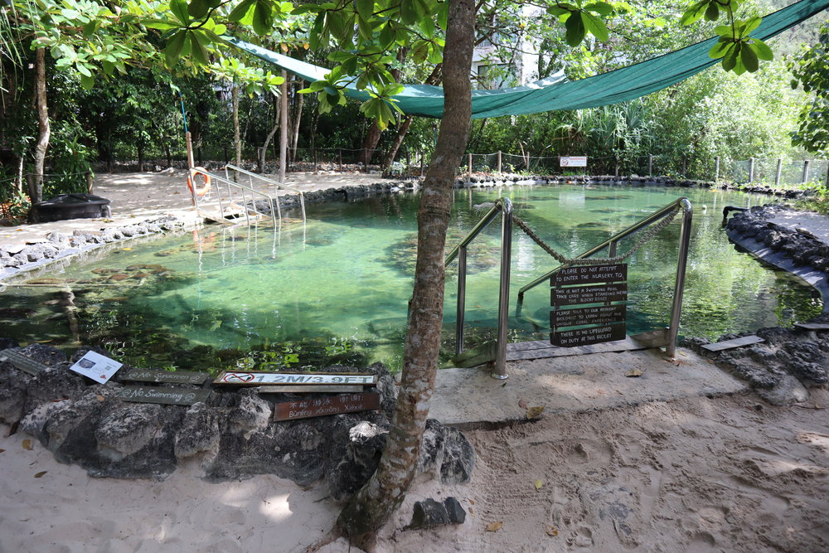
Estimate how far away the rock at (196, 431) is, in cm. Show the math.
Opposite edges: (196, 403), (196, 455)
Physical size: about 18.1 cm
Apparent size = 455 - 403 = 52 px
Focal length: about 530 px
Depth = focal length * physical size / apparent size = 530 * 18.1 / 52 = 184.5 cm
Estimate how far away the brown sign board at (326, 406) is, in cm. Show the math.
Opposite edges: (274, 412), (380, 399)
Physical size: about 39.8 cm
Apparent size = sqrt((380 - 274)^2 + (412 - 399)^2) = 107 px
Depth = focal length * physical size / apparent size = 530 * 39.8 / 107 = 197.1 cm
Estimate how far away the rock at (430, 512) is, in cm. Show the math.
Opposite edges: (410, 521), (449, 521)
Physical size: about 11.8 cm
Apparent size = 449 - 410 = 39 px
Depth = focal length * physical size / apparent size = 530 * 11.8 / 39 = 160.4 cm
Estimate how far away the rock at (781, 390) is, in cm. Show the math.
Opposite edges: (755, 390), (807, 390)
Physical size: about 21.4 cm
Apparent size = 807 - 755 = 52 px
Depth = focal length * physical size / apparent size = 530 * 21.4 / 52 = 218.1 cm
